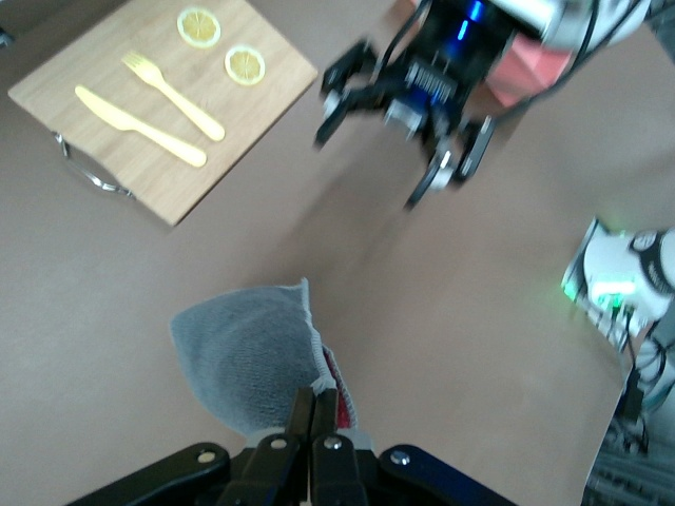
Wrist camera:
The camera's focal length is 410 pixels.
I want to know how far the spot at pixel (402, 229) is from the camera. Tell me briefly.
Roughly 69.9 centimetres.

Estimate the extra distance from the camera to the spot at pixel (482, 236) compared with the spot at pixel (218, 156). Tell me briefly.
Something like 18.4 centimetres.

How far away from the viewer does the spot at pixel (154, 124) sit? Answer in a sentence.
It's 55.2 centimetres away.

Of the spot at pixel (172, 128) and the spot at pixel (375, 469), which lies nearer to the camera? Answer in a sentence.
That would be the spot at pixel (375, 469).

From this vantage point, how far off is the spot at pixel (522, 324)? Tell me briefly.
Estimated at 77.5 centimetres.

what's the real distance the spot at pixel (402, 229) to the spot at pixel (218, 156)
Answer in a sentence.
They're about 31.7 centimetres apart.

